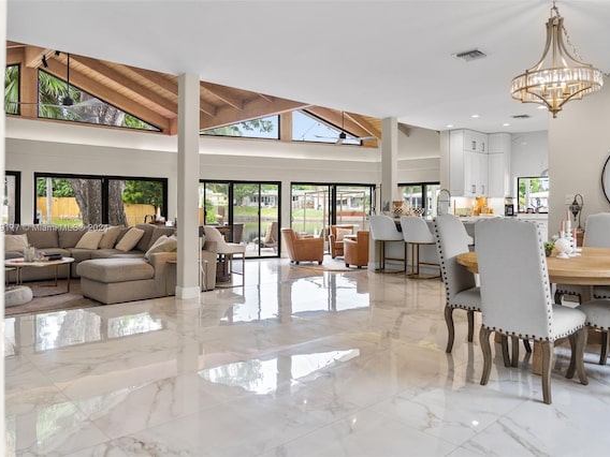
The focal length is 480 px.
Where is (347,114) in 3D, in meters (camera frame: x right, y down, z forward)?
(1.09, -2.92, 12.17)

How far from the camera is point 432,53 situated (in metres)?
5.21

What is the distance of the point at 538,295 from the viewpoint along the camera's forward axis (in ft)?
8.98

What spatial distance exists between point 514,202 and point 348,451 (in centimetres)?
976

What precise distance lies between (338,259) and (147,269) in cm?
595

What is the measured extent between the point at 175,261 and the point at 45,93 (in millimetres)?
6304

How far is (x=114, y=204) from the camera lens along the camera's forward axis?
35.2 feet

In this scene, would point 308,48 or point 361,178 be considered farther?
point 361,178

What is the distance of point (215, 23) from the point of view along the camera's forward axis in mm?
4448

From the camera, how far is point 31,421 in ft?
8.34

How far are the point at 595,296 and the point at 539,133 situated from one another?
23.8 feet

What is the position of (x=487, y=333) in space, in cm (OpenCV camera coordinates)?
(118, 68, 306)

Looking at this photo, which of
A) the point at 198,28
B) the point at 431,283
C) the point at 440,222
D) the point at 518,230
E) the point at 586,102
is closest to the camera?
the point at 518,230

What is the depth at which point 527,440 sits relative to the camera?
2281mm

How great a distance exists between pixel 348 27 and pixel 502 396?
11.4 ft

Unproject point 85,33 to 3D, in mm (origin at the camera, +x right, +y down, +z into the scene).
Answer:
(-2140, -1900, 4693)

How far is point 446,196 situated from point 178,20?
7489mm

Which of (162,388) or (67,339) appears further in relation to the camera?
(67,339)

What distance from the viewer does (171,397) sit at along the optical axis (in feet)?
9.35

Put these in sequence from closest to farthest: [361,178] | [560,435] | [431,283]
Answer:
[560,435] → [431,283] → [361,178]

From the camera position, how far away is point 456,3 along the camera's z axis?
3979 mm

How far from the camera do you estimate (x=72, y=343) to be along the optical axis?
4.02 metres

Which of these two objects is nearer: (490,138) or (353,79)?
(353,79)
